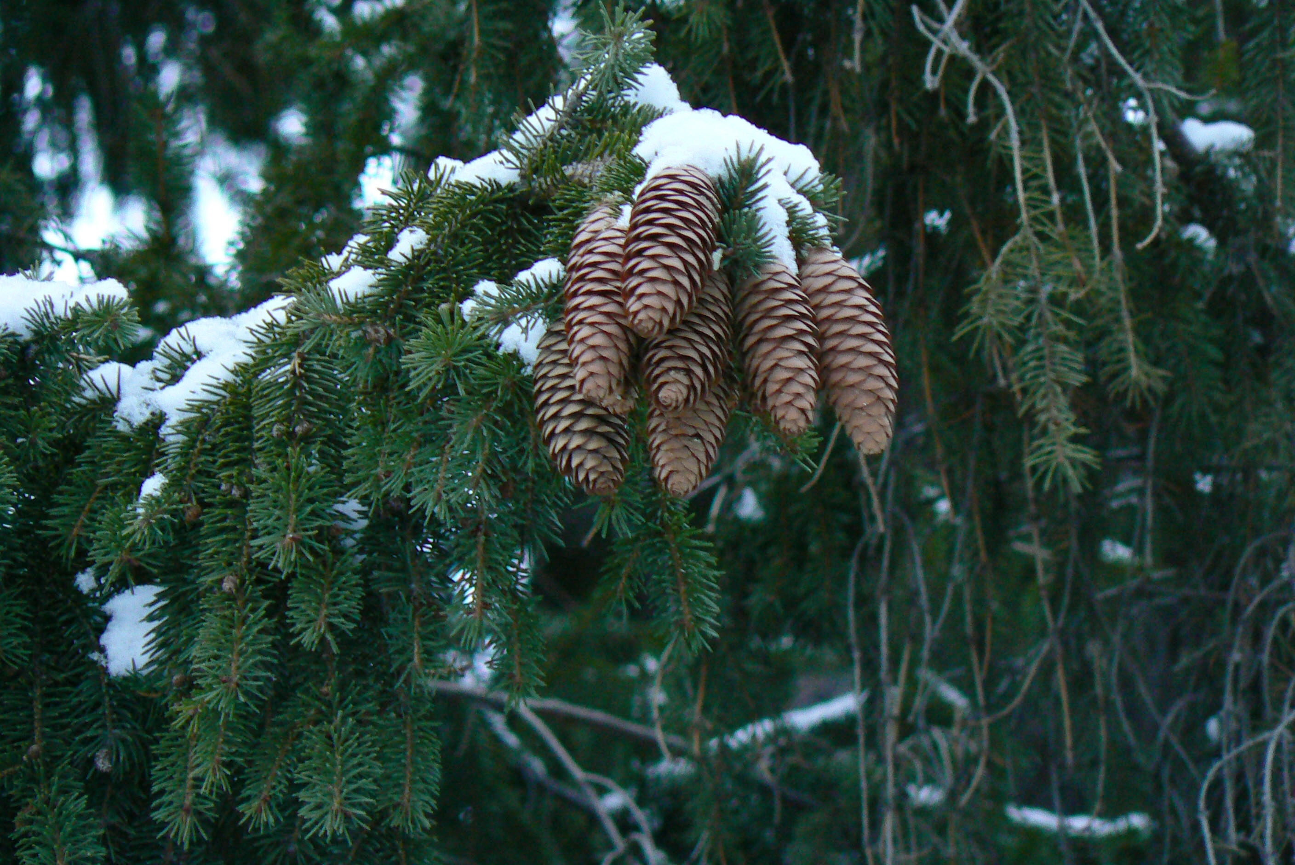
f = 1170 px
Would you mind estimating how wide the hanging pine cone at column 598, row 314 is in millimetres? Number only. 35
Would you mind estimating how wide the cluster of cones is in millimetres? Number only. 209
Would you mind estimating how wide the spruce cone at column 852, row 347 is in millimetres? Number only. 46
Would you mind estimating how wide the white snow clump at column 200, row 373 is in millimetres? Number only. 52
